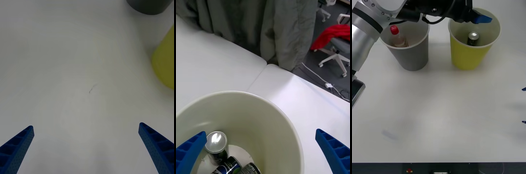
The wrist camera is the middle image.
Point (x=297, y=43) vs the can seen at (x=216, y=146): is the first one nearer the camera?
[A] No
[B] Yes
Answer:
A
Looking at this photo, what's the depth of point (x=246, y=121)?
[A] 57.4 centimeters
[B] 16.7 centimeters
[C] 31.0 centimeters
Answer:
C
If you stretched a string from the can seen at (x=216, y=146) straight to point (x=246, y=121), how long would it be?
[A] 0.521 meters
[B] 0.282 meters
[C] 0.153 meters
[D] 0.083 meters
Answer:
D
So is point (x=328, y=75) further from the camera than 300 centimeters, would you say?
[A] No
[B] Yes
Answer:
A
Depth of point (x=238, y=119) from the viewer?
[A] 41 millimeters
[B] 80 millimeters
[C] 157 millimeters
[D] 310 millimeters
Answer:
D
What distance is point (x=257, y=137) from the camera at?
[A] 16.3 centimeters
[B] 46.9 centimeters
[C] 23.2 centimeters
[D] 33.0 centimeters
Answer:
D
